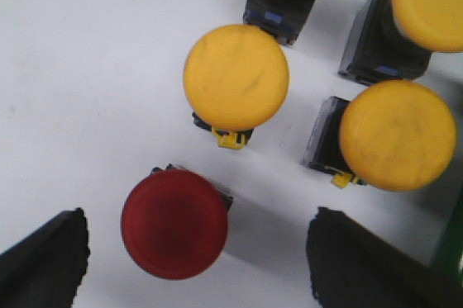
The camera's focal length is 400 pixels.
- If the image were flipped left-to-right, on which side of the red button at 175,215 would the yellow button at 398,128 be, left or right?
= left
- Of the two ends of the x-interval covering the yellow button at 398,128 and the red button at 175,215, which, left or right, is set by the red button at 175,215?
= left
